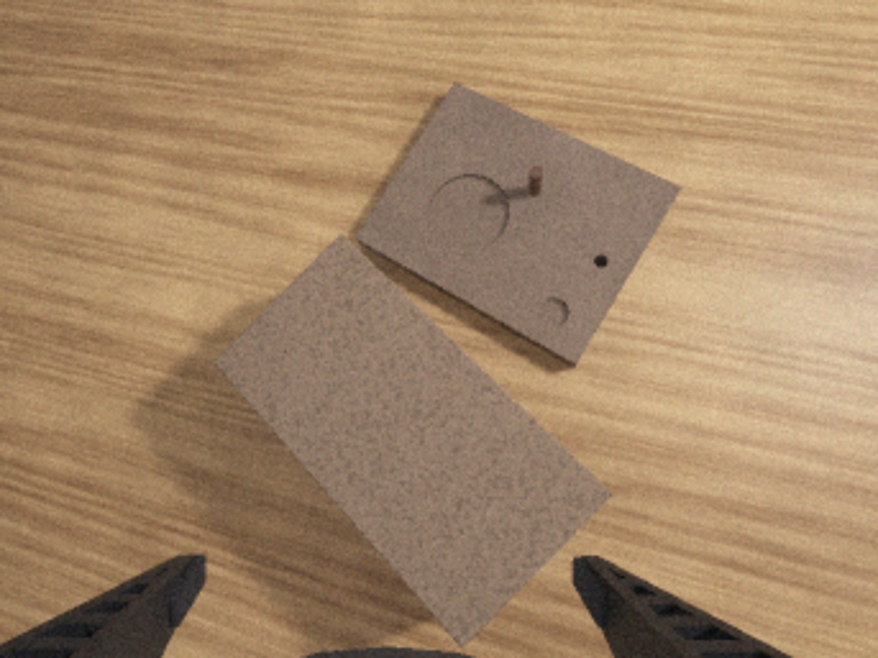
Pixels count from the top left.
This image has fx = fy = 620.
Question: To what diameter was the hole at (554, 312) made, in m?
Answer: 0.016 metres.

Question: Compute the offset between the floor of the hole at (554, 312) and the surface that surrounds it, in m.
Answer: 0.004 metres.

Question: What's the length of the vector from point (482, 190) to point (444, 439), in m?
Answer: 0.163 metres.

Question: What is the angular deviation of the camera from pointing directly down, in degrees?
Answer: 13°.

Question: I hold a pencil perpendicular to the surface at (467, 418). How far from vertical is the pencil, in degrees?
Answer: 0°.

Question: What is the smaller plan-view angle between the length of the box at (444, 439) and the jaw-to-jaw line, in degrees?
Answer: 45°.

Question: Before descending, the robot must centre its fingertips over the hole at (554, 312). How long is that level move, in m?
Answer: 0.110 metres.

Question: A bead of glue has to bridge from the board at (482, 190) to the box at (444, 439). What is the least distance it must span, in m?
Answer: 0.011 metres.

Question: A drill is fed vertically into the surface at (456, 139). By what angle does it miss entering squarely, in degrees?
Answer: 0°.

